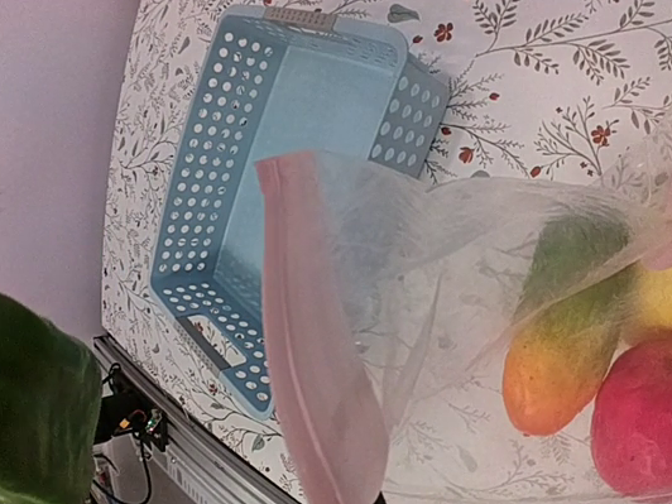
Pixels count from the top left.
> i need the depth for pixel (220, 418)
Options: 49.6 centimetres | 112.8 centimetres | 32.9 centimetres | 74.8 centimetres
49.6 centimetres
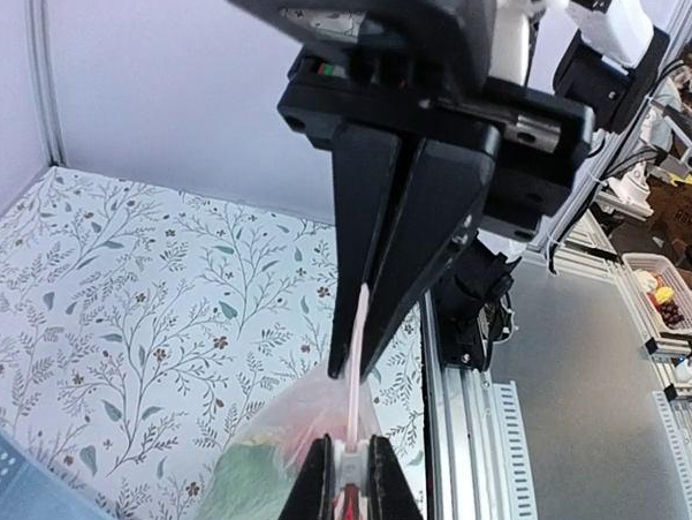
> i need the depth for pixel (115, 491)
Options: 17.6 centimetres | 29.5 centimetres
29.5 centimetres
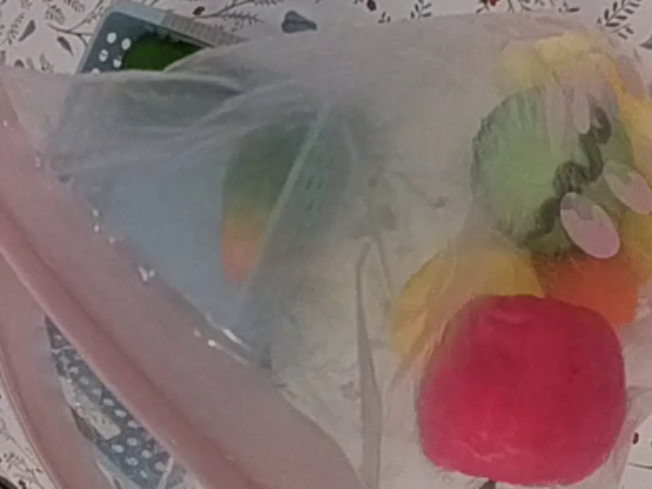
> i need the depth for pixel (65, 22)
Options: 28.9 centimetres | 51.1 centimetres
51.1 centimetres
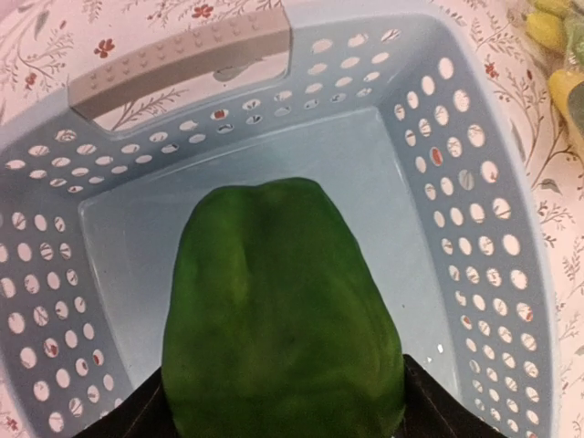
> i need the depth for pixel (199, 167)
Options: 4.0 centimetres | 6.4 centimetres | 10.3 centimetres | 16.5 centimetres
16.5 centimetres
